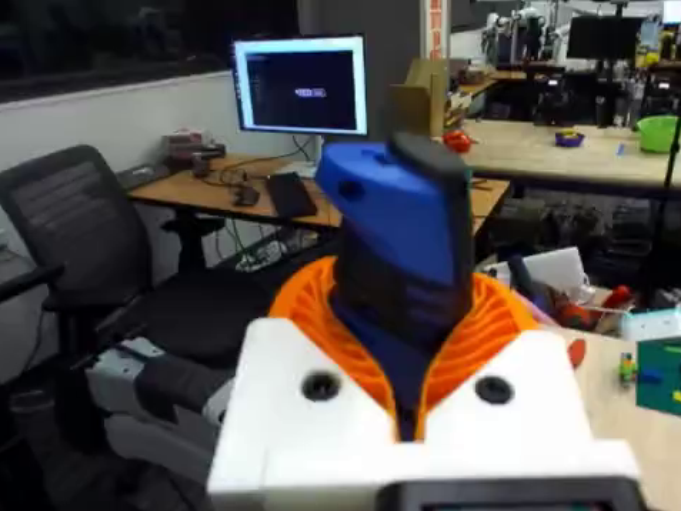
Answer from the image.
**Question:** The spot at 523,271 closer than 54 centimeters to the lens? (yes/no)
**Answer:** No.

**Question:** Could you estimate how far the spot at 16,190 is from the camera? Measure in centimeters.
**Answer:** 159.9 centimeters.

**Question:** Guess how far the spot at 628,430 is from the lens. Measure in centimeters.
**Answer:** 65.3 centimeters.

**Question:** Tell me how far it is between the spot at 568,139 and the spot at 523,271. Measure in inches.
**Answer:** 61.2 inches.

